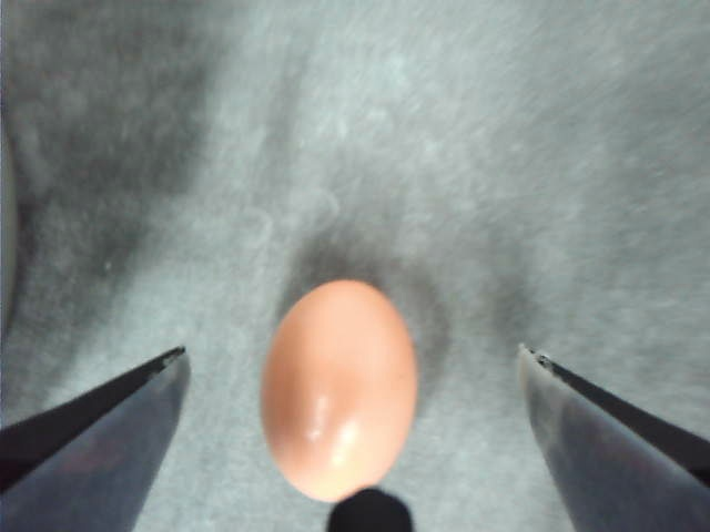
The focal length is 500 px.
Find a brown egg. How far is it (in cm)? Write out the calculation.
Position in the image: (338, 385)
Edges: (338, 280), (338, 499)
Span in pixels = 499 − 280 = 219 px
Real span ≈ 5.8 cm
Depth = focal length × real span / span in pixels = 500 × 5.8 / 219 = 13.2 cm
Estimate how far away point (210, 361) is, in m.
0.168
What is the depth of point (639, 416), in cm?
9.8
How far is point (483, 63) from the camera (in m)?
0.173
